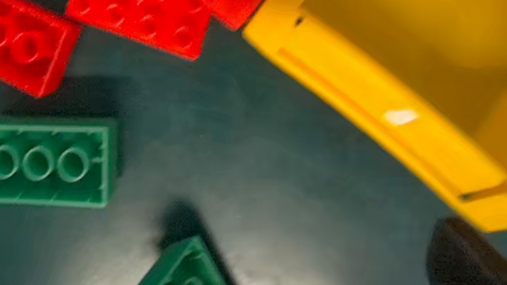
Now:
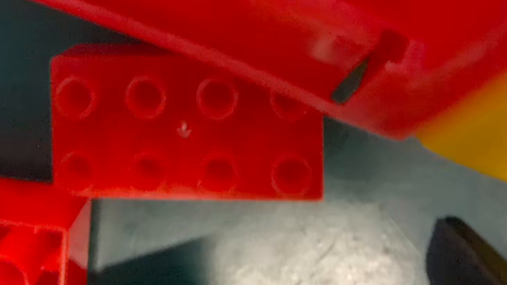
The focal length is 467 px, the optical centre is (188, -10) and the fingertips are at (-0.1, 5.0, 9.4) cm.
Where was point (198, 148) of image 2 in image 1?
[141, 11]
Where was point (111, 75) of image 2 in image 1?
out of view
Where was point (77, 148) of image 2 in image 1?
out of view
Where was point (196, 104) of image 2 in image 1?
out of view
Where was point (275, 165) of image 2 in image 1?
[176, 31]
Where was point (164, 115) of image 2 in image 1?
out of view
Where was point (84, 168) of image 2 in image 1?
[84, 3]
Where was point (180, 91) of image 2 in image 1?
out of view
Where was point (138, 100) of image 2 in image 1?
out of view
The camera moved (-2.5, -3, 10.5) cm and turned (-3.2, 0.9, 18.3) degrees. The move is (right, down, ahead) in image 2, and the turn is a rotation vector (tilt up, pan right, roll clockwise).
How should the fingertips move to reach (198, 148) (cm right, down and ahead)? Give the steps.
Match in image 1: (141, 11)
Lens distortion: small
With the camera's turn undone = (141, 11) rotated by (3.2, -0.9, -18.3) degrees = (139, 0)
Disparity in y = 0 − 148 = -148 px
Pixels from centre = 0 − (-10) = 10 px
Depth = (focal length × move down − pixels from centre × move ahead) / disparity = (467 × (-3) − 10 × 10.5) / (-148) = (-1401 − 105) / (-148) = -1506 / (-148) = 10.2 cm
Right of the camera ≈ 0.2 cm
Down from the camera ≈ 3.2 cm
Offset = (right, down, depth) − fingertips = (0.2, 3.2, 10.2) − (-0.1, 5.0, 9.4) = (0.3, -1.8, 0.8) cm
If I closed now, would that point be between the fingertips? maybe
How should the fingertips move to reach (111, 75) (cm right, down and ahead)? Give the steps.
Match in image 1: out of view, so can't triangulate
Depth by eye ≈ 10.8 cm
Right of the camera ≈ -1.8 cm
Down from the camera ≈ 1.8 cm
Offset = (right, down, depth) − fingertips = (-1.8, 1.8, 10.8) − (-0.1, 5.0, 9.4) = (-1.7, -3.2, 1.4) cm
If I closed now, would that point be between the fingertips? no
